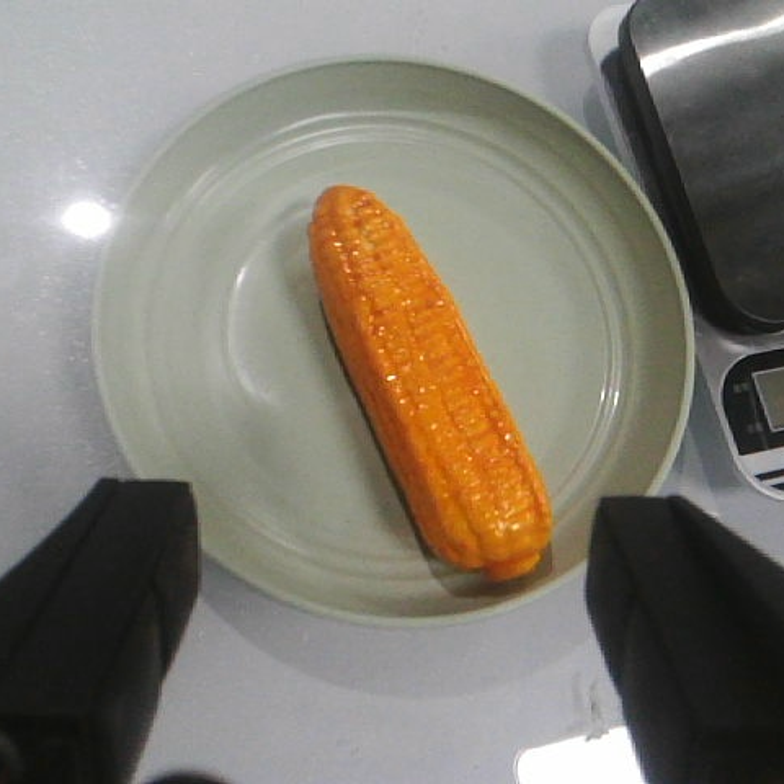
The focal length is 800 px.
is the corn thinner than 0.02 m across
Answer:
no
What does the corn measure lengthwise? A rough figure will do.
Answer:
~0.14 m
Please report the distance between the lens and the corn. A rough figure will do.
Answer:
~0.23 m
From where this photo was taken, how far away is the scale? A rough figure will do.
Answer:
~0.30 m
